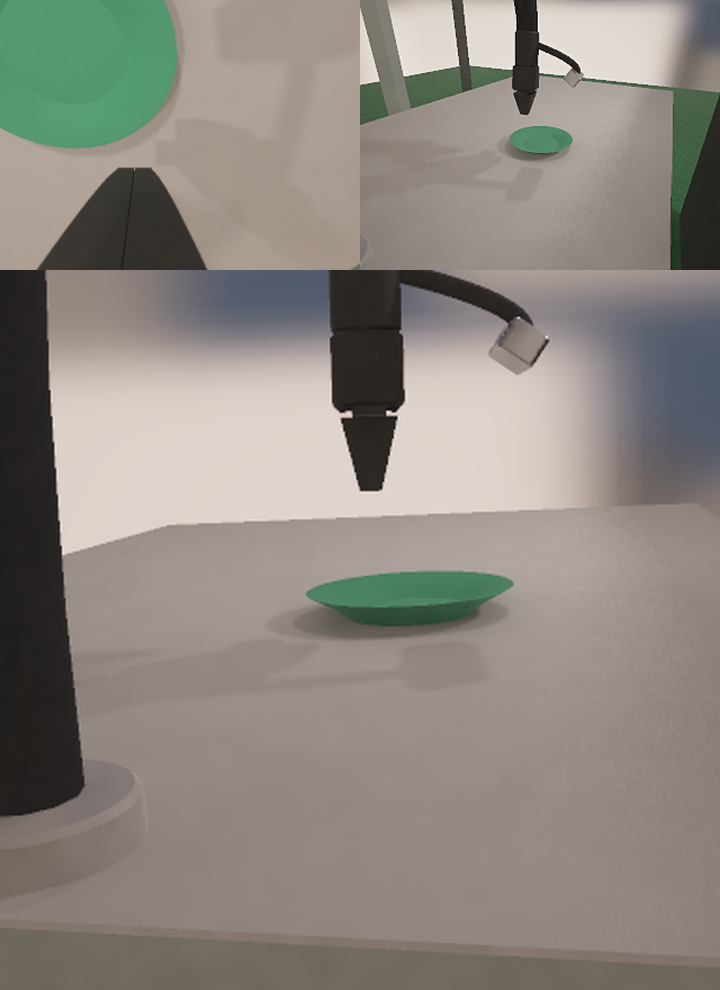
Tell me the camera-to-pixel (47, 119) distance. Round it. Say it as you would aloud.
Eight inches
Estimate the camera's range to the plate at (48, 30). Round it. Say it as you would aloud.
Six inches
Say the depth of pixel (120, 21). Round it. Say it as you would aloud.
Seven inches
